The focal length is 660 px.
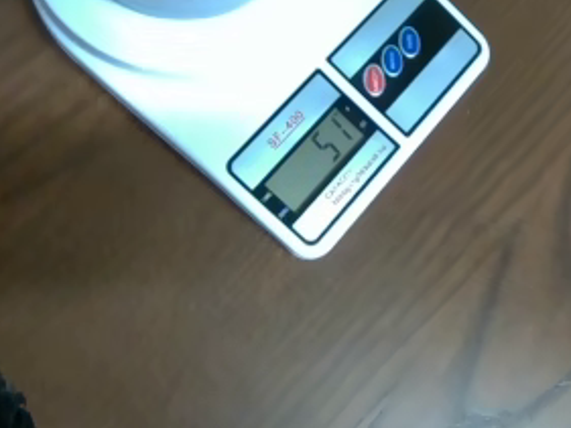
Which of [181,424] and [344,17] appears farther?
[344,17]

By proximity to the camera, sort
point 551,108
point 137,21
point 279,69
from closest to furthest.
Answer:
point 137,21
point 279,69
point 551,108

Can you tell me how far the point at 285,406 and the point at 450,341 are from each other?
3.33 inches

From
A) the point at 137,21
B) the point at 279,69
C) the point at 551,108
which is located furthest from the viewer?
the point at 551,108

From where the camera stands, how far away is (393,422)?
30.8 centimetres

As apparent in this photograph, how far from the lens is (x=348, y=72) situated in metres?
0.318

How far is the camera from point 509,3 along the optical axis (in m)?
0.358

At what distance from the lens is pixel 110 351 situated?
0.303 metres

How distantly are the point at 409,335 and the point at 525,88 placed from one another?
0.150 m

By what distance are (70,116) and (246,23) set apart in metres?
0.096

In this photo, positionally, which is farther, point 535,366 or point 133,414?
point 535,366

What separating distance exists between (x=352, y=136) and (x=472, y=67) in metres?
0.076

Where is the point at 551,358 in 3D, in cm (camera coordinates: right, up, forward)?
(13.3, -7.2, 32.1)

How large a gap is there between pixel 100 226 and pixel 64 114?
0.057 metres

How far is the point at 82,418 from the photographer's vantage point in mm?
296

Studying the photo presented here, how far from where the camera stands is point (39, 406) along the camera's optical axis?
0.296m

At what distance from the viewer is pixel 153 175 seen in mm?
320

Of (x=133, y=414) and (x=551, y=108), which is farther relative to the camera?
(x=551, y=108)

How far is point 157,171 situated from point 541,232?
196 mm

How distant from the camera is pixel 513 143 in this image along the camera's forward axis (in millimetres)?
342

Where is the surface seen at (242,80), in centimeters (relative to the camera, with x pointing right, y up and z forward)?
(-1.9, 6.3, 30.9)

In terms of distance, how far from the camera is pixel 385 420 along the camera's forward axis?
308 millimetres

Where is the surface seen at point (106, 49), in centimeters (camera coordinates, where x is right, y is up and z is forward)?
(-7.7, 7.2, 29.2)
